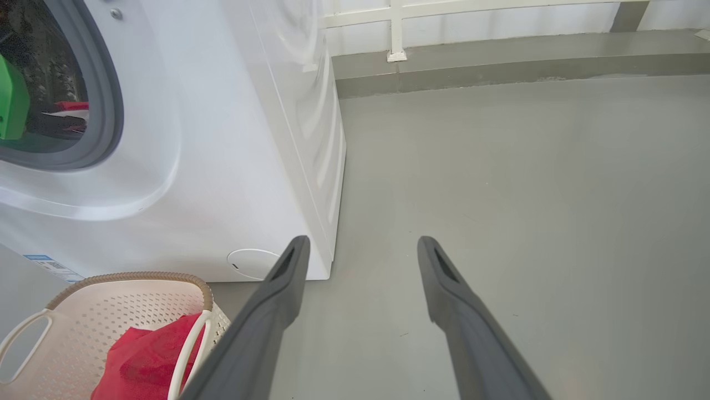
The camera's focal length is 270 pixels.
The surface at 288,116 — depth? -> 33.0 cm
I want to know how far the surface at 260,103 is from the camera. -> 26.1 cm
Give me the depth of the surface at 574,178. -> 64.9 cm
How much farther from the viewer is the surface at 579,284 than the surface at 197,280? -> 7.5 cm
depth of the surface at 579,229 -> 55.3 cm
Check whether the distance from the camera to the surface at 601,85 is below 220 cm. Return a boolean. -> true
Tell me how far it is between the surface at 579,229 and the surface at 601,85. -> 73.7 cm
